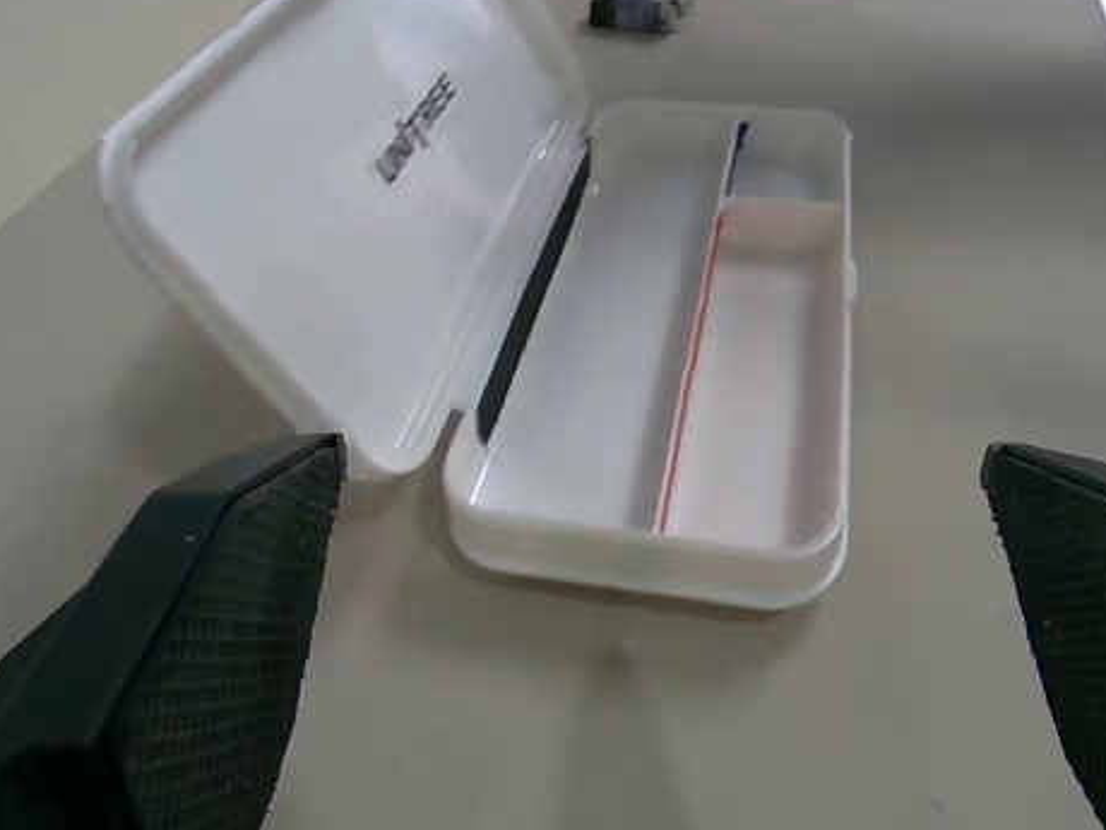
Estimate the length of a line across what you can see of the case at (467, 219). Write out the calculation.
Physical span: about 15.4 cm
Edge pixels: (203, 51), (848, 463)
Apparent span = sqrt((848 - 203)^2 + (463 - 51)^2) = 765 px
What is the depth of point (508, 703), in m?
0.182
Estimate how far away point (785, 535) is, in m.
0.208
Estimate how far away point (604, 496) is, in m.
0.212
